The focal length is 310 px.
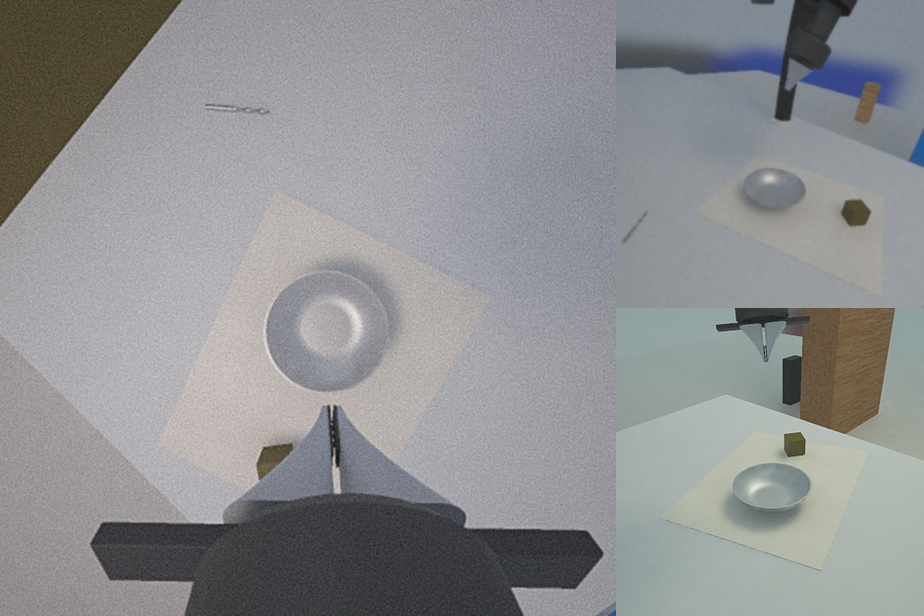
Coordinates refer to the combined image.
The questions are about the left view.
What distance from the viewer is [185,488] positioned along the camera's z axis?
408 millimetres

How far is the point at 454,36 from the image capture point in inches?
13.19

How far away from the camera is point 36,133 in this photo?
465 millimetres

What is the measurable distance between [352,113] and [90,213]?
34.1 centimetres

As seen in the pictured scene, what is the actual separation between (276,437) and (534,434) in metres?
0.31

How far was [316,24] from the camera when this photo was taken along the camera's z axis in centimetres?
34.4

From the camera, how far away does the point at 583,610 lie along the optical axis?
0.38 meters

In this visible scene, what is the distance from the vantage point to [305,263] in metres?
0.37

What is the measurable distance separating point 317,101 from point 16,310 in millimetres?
465

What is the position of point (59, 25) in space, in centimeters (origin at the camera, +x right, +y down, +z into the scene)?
(-31.6, -35.9, 38.9)

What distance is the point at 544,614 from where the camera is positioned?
38.8 cm

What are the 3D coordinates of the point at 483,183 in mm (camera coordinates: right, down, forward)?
(198, -141, 347)

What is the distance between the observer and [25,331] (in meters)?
0.40

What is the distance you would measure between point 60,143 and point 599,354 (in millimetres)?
825

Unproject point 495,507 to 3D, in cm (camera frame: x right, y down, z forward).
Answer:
(23.1, 24.7, 38.0)

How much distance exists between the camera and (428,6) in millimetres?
334

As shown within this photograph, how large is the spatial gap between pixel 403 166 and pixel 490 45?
15.3 cm

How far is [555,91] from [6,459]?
2.02m
